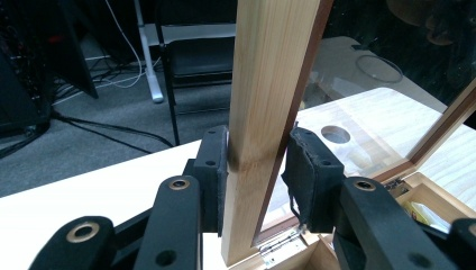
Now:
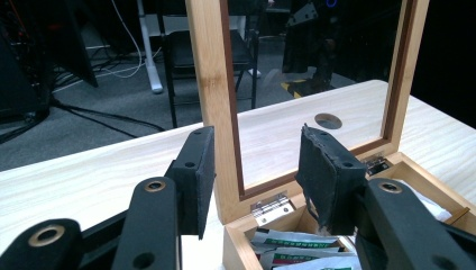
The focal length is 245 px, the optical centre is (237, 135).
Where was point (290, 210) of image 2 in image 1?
[301, 248]
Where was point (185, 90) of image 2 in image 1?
[186, 99]
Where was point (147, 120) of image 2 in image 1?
[148, 131]
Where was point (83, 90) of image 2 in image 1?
[84, 101]
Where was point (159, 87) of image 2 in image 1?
[160, 96]
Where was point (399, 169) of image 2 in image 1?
[418, 192]
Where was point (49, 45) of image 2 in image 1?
[50, 57]
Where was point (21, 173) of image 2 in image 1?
[10, 203]
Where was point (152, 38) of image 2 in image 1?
[151, 47]
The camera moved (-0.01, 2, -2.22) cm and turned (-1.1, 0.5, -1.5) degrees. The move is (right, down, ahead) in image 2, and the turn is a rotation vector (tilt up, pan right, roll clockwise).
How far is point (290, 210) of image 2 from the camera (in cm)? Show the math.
In image 1: (301, 248)
Lens distortion: small
Without the rotation = (301, 248) rotated by (1.1, -0.5, 1.5) degrees = (295, 244)
Disparity in y = 244 - 210 = 34 px
Pixels from centre = 244 - 135 = 109 px
Depth = (focal length × move down - pixels from centre × move ahead) / disparity = (245 × 2 - 109 × (-2.22)) / 34 = (490 - (-241.98)) / 34 = 731.98 / 34 = 21.5 cm
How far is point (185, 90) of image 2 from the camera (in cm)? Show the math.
In image 1: (186, 99)
Lens distortion: small
Without the rotation = (186, 99) rotated by (1.1, -0.5, 1.5) degrees = (185, 93)
Disparity in y = 93 - 90 = 3 px, too small to triangulate
Estimated depth ≈ 167.9 cm
